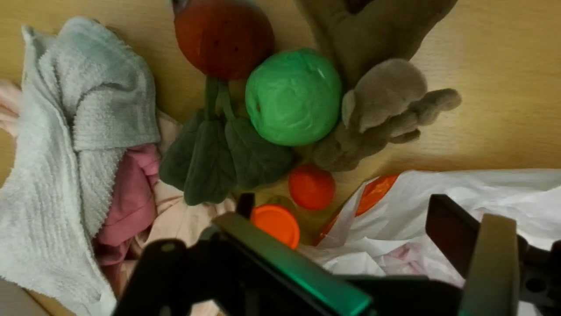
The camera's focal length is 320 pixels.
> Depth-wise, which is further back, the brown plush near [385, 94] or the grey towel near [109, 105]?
The grey towel is the farther one.
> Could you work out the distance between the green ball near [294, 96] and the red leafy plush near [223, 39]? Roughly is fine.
It's about 0.07 m.
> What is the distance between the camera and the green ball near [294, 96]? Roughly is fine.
Roughly 0.24 m from the viewpoint.
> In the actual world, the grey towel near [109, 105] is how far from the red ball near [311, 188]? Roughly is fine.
My estimate is 0.19 m.
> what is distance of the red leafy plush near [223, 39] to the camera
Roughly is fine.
The depth is 0.25 m.
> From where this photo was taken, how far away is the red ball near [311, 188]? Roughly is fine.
Somewhere near 0.30 m.
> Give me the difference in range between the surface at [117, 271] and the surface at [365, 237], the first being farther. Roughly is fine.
The surface at [117, 271] is farther by 0.05 m.
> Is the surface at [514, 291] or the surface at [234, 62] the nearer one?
The surface at [514, 291] is closer.
